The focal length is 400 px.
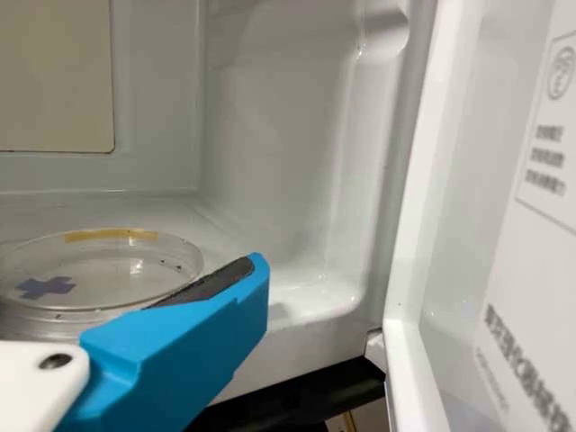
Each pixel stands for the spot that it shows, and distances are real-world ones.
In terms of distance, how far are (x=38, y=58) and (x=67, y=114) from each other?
0.047 meters

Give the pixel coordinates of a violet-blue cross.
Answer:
(45,286)

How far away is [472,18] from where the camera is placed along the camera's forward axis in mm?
146

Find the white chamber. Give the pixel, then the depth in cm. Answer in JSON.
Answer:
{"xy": [274, 153], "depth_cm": 28.3}

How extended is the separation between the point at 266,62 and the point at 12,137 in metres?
0.220

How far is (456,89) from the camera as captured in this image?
0.154m

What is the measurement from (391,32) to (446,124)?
5.5 cm

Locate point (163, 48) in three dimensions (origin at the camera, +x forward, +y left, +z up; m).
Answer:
(0.365, 0.112, 0.150)

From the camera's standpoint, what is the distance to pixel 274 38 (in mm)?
272

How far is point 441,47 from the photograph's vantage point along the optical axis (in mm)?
154

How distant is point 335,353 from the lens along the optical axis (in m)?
0.217

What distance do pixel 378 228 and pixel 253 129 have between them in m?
0.146

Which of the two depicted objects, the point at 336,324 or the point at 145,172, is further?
the point at 145,172

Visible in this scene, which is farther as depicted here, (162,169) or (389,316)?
(162,169)

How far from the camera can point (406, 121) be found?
18.7 centimetres

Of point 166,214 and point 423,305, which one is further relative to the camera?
point 166,214

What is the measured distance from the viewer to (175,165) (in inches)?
15.82

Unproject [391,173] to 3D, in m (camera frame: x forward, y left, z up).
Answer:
(0.195, -0.050, 0.020)

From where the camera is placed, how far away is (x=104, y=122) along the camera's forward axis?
14.25 inches
